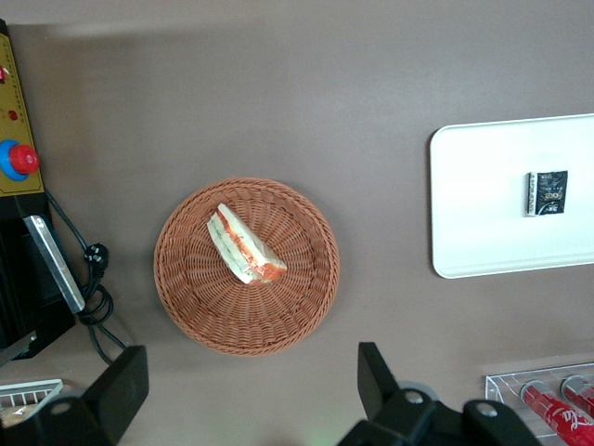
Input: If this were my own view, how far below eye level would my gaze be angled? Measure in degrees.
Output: 81°
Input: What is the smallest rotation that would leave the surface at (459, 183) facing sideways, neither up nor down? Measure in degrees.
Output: 89°
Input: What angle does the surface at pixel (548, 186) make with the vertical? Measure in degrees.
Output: 84°
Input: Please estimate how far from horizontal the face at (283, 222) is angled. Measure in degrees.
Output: 2°
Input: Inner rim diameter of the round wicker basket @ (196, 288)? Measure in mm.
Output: 275 millimeters
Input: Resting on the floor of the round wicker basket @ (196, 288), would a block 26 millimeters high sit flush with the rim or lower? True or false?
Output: True
